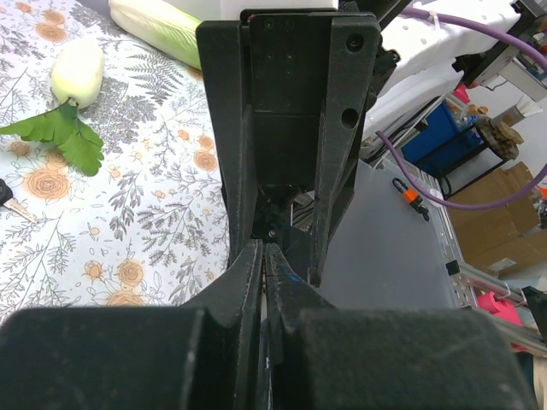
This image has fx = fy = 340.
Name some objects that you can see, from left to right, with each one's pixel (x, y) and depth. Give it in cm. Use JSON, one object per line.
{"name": "white vegetable with leaf", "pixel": [77, 72], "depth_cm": 43.0}
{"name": "white vegetable with leaf", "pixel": [161, 25], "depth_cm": 57.3}
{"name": "orange black clamp", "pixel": [410, 196], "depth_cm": 79.6}
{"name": "blue plastic bin", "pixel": [442, 126], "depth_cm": 239.7}
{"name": "cardboard box", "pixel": [507, 239], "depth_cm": 181.8}

